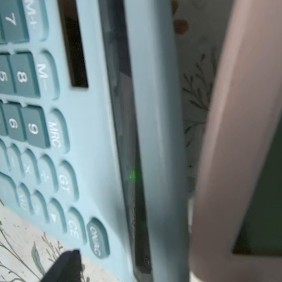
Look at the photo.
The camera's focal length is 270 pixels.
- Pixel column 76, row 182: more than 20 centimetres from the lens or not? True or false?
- false
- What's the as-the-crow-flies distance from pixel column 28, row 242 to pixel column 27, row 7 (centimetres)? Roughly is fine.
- ~16 centimetres
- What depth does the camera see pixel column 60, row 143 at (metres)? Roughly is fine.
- Roughly 0.11 metres.
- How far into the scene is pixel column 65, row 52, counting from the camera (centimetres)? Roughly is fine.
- 9 centimetres or so.
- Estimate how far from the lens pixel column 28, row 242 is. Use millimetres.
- 207 millimetres or so.
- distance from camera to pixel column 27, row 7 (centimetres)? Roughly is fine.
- The camera is 10 centimetres from pixel column 27, row 7.
